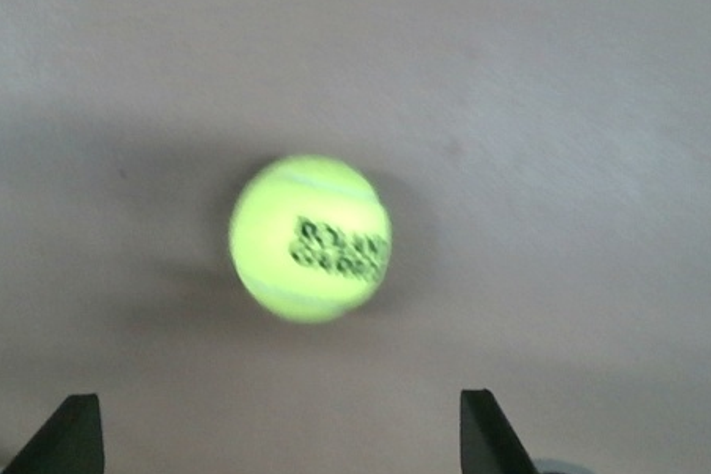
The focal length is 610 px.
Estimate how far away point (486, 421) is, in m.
0.13
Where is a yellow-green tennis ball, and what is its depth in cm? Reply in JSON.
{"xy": [309, 222], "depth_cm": 23.0}
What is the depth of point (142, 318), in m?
0.30
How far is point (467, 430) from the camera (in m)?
0.14
